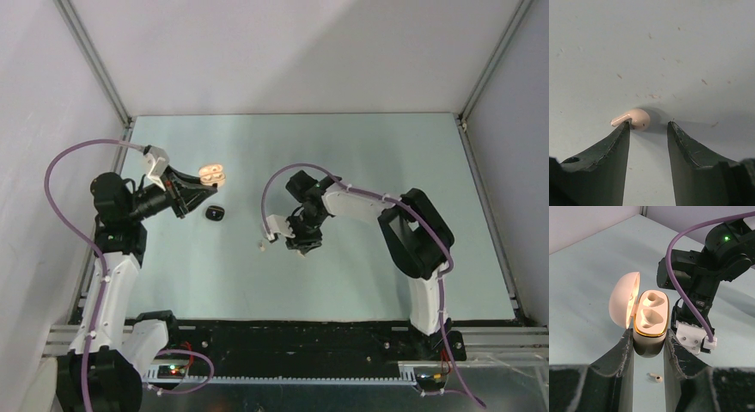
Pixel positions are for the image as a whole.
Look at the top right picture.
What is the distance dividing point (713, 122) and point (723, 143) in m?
0.022

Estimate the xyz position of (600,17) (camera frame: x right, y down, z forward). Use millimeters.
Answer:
(-34, -57, 121)

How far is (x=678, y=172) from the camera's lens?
3.69 inches

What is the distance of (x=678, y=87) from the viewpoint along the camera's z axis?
0.138m

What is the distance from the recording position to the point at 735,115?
0.146 meters

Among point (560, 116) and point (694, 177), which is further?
point (560, 116)

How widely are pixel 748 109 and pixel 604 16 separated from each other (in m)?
0.124

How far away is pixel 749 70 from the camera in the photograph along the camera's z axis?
13.2 centimetres

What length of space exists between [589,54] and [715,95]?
0.319 feet

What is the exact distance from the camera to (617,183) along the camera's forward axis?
0.089 metres

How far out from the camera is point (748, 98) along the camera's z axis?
140 millimetres

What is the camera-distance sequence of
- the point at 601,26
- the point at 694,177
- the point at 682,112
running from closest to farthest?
the point at 694,177 < the point at 601,26 < the point at 682,112

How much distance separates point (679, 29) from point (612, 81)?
60 millimetres

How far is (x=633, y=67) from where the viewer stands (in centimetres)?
13.3

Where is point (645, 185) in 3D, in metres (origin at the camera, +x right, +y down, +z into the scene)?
(-0.007, 0.080, 0.177)

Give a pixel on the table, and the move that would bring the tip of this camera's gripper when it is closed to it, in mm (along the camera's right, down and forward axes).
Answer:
[551, 51], offset (-69, -54, -19)

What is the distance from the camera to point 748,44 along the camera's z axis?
0.125 meters

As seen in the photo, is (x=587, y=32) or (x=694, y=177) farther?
(x=587, y=32)
